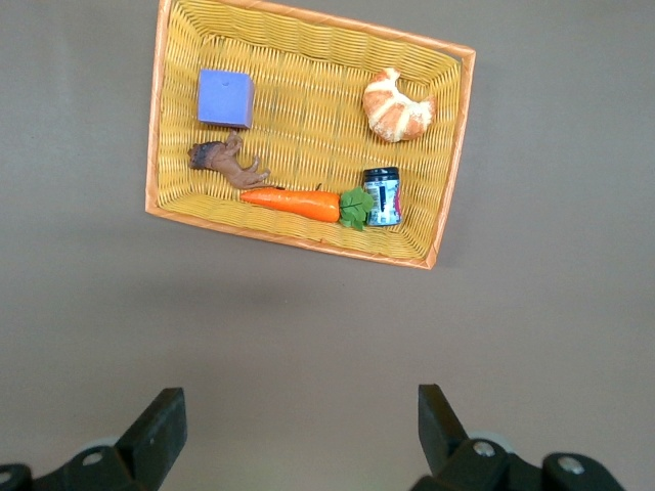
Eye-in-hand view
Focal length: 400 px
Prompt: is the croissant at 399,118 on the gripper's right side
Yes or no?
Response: Yes

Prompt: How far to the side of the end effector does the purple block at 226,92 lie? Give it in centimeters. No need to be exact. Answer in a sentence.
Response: In the left-right direction, the purple block at 226,92 is displaced from the claw by 12 cm left.

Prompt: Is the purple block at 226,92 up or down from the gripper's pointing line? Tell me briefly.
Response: You'd move up.

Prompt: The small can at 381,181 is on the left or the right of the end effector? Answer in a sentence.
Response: Aligning the TCP with the small can at 381,181 requires a shift to the right.

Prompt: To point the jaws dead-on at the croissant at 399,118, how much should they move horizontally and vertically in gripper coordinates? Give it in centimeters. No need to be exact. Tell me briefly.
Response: You'd move 11 cm right and 19 cm up.

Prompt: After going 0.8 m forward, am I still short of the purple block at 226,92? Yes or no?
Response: No

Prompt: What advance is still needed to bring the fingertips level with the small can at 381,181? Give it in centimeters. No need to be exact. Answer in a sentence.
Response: The axial distance from the jaws to the small can at 381,181 is 38 cm.

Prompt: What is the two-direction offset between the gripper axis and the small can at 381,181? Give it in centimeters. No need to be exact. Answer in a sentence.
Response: It's 8 cm right and 10 cm up in the gripper's frame.

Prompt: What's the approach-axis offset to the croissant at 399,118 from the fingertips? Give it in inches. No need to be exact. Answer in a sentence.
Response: The axial distance from the jaws to the croissant at 399,118 is 15 in.

